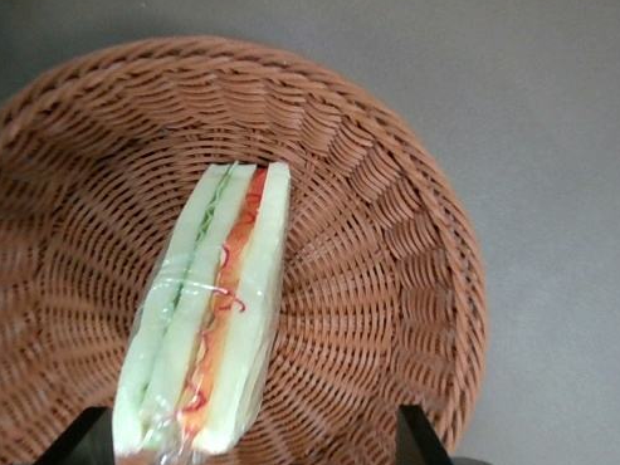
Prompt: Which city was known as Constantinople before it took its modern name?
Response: Istanbul was formerly known as Constantinople.

Prompt: Camera distance of the basket at (x=25, y=200)? Answer in a sentence.
Response: Seen from the camera, the basket at (x=25, y=200) lies at a depth of 26.7 centimetres.

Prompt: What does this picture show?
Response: A sandwich in clear plastic wrap lies in a round brown woven basket on a grey surface, with dark gripper fingers at the bottom edge.

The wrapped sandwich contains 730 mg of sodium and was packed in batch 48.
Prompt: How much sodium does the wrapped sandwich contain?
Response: 730 mg

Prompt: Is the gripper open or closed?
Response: The gripper is open.

